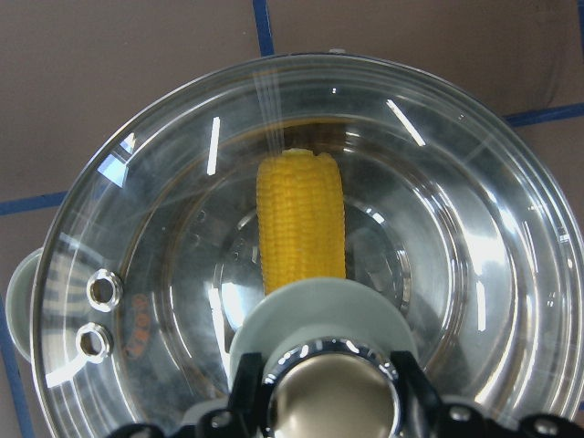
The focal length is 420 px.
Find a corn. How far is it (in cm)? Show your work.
Pixel: (301, 220)
Edges: (258, 222), (344, 218)
Span in pixels = √((344 − 258)² + (222 − 218)²) = 86 px
Real span ≈ 5.0 cm
Distance = focal length × real span ÷ span in pixels = 420 × 5.0 ÷ 86 = 24.4 cm
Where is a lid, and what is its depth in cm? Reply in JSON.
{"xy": [456, 229], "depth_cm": 25.8}
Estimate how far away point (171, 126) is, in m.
0.184
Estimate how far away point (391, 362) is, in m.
0.145
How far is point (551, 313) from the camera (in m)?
0.201
